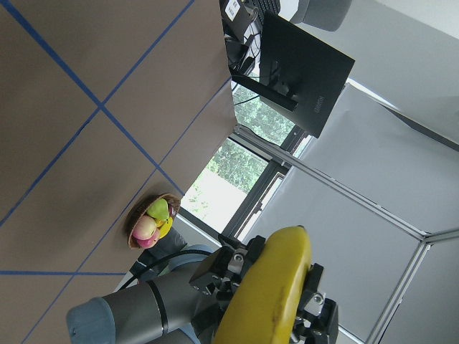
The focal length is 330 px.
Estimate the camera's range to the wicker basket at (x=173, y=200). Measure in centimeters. 126.7 centimeters from the camera.
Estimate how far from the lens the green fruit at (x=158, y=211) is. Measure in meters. I'd estimate 1.103 meters.
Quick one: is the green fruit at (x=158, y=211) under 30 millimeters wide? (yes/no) No
